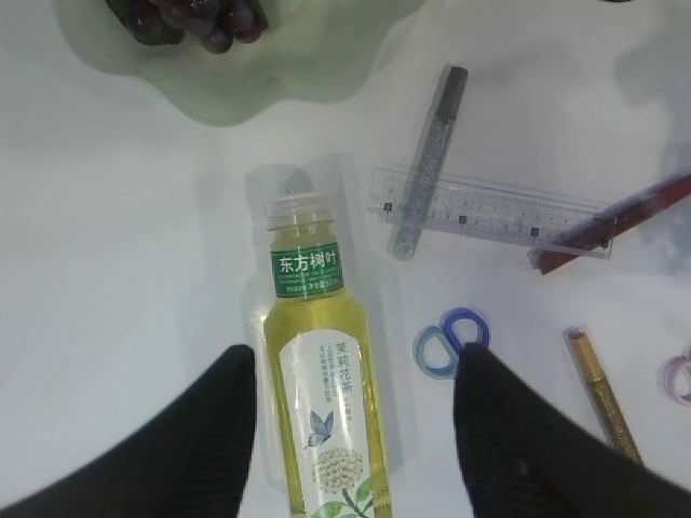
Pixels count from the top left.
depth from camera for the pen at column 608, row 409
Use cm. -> Roughly 36.7 centimetres.
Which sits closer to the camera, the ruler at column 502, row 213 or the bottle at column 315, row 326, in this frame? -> The bottle.
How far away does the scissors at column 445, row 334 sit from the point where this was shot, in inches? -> Roughly 14.1 inches.
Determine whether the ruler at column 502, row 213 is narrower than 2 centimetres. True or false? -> False.
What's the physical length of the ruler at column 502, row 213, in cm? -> Roughly 16.9 centimetres.
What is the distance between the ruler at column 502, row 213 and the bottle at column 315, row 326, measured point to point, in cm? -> Roughly 15.6 centimetres.
